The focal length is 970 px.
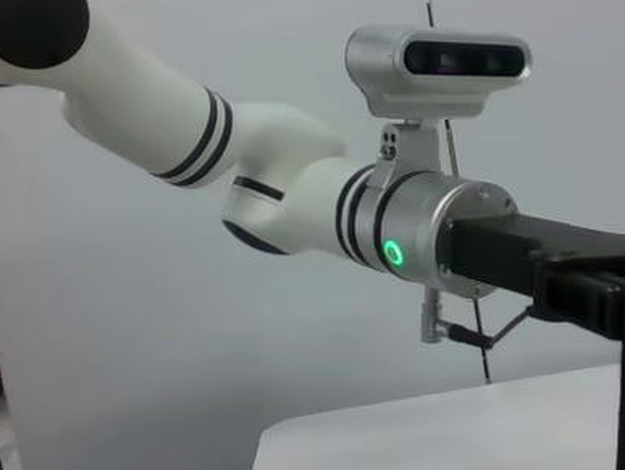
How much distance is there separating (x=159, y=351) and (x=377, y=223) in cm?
38.8

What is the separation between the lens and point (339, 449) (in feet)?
2.54

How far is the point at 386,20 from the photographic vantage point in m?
0.79

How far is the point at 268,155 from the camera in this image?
1.926 feet

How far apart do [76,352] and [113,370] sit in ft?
0.11

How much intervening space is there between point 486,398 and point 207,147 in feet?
1.27

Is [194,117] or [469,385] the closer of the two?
[194,117]

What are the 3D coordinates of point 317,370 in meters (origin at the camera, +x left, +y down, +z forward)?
(-0.004, 0.117, 0.849)

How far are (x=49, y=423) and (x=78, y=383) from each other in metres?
0.04

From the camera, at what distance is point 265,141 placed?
0.58 m

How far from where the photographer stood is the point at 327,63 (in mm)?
800

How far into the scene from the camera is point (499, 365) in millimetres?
840

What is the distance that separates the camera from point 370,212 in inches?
20.64

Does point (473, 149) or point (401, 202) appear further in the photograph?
point (473, 149)

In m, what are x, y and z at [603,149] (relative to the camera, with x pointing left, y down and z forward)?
(-0.242, -0.071, 0.801)

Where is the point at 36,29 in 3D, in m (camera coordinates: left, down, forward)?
(0.126, -0.094, 0.458)

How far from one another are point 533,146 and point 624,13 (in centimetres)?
12.9

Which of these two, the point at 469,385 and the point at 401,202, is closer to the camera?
the point at 401,202

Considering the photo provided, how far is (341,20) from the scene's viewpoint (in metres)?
0.79

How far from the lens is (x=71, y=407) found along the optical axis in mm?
866

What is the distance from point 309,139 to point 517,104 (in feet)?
0.89
